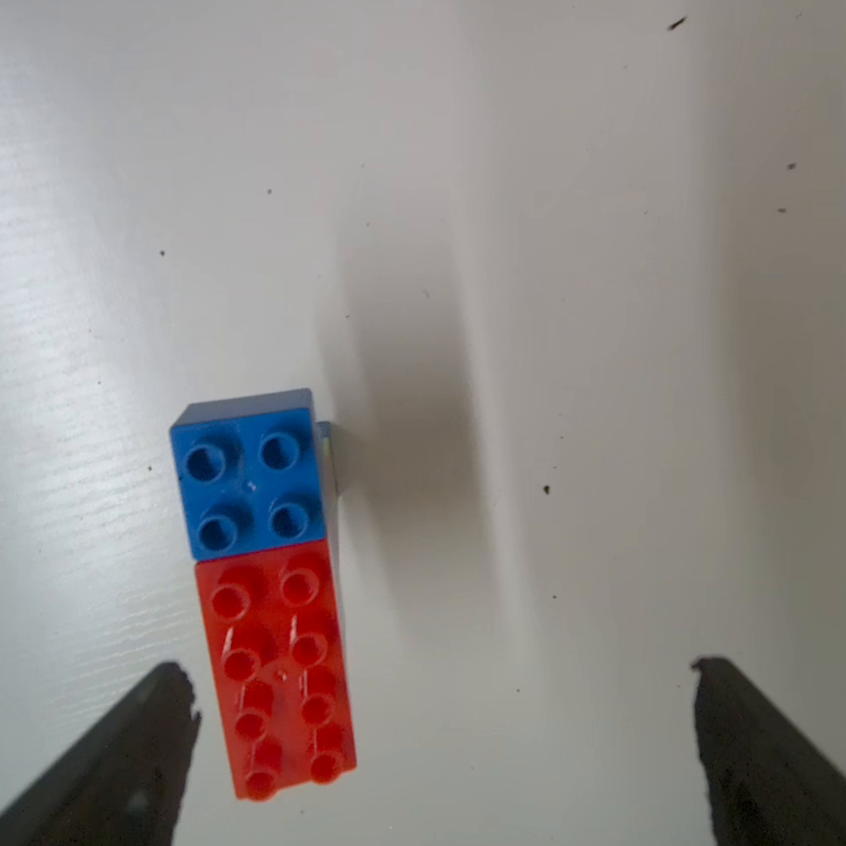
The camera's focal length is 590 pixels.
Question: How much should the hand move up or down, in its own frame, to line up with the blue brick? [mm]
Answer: 14 millimeters up

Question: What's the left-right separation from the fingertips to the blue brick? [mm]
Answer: 42 millimeters left

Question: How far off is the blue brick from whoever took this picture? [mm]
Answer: 131 millimeters

